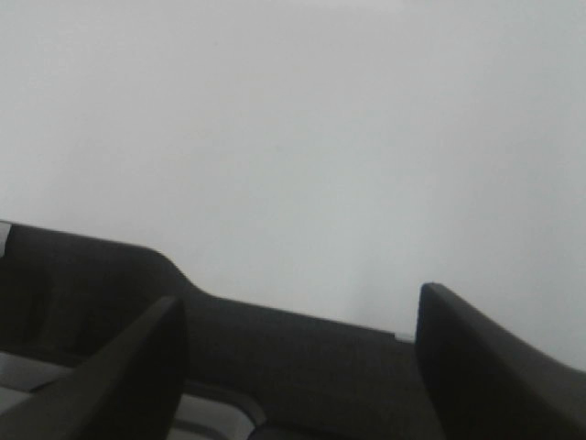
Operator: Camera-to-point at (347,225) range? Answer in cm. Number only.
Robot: 31.8
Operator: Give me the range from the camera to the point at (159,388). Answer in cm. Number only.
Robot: 9.9
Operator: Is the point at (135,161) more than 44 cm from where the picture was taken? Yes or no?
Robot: No
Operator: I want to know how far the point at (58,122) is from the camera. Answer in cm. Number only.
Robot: 35.1
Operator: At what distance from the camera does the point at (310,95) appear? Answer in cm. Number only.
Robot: 34.3
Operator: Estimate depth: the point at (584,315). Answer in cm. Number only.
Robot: 29.5
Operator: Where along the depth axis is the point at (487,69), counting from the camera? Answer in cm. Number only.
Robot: 33.9
